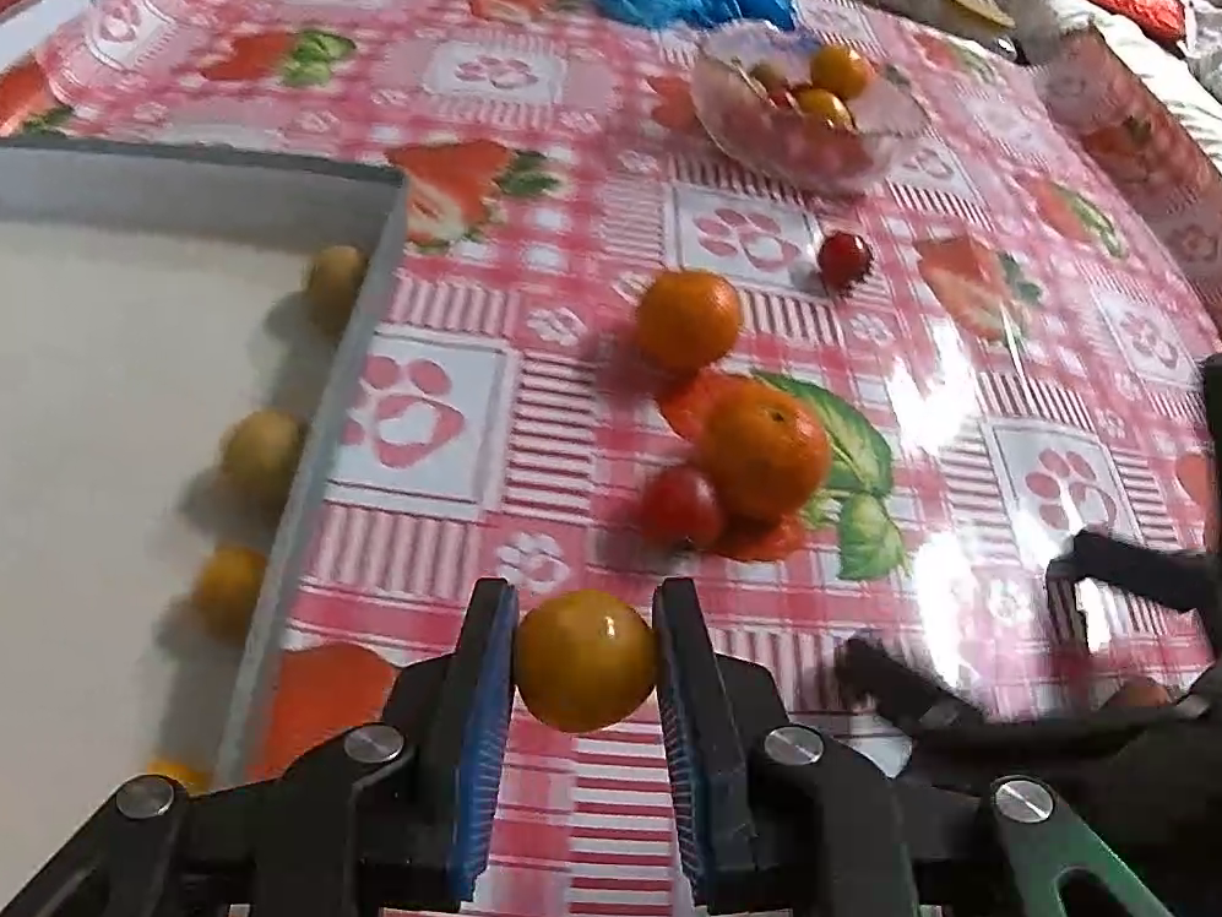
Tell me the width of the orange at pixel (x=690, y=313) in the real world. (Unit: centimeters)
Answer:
3.5 cm.
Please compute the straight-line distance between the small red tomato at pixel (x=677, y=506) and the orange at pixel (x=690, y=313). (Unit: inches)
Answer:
2.7 in.
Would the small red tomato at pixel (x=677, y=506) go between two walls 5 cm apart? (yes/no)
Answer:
Yes.
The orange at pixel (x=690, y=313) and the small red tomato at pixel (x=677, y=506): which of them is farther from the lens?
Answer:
The orange.
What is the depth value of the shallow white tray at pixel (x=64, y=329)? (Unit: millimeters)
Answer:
225 mm.
